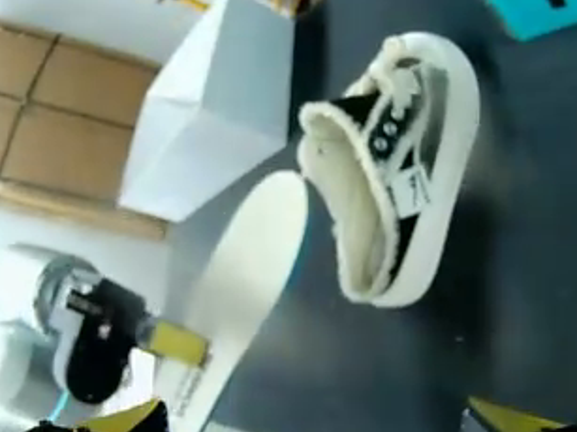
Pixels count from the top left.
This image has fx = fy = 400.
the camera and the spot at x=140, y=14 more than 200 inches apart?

no

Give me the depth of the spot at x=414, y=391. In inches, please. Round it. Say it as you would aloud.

eleven inches

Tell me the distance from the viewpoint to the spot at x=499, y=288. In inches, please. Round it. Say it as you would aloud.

ten inches

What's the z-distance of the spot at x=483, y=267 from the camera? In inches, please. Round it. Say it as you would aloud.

eleven inches

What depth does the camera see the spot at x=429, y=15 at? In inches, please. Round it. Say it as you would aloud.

sixteen inches

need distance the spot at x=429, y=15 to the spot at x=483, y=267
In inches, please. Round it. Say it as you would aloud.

twelve inches

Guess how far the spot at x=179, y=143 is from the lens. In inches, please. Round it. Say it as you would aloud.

twenty-two inches

